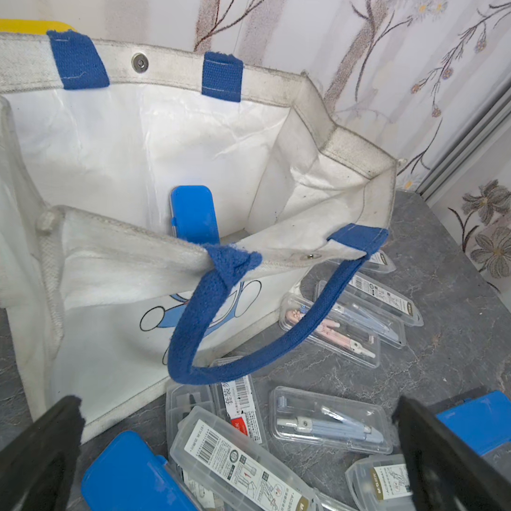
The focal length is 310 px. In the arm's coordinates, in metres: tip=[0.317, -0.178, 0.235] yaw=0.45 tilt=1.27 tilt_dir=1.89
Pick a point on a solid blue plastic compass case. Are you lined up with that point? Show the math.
Solid blue plastic compass case: pixel (192, 214)
Spot straight below the gripper: (140, 498)
Gap right in the picture ~ -0.001 m
Gap up in the picture ~ 0.218 m
Picture right, in the arm's axes = (cos(yaw), sin(yaw)) = (cos(0.45), sin(0.45)) = (0.900, 0.435)
Picture up, in the arm's axes = (-sin(yaw), cos(yaw)) = (-0.435, 0.900)
Move = gap right * picture right + gap up * picture up = -0.001 * (0.900, 0.435) + 0.218 * (-0.435, 0.900) = (-0.096, 0.196) m
Goal = tip + move = (0.317, -0.178) + (-0.096, 0.196) = (0.221, 0.018) m
Length of the move = sqrt((-0.096)**2 + 0.196**2) = 0.218 m
Lined up (within 0.02 m)? 0.218 >= 0.02, so no
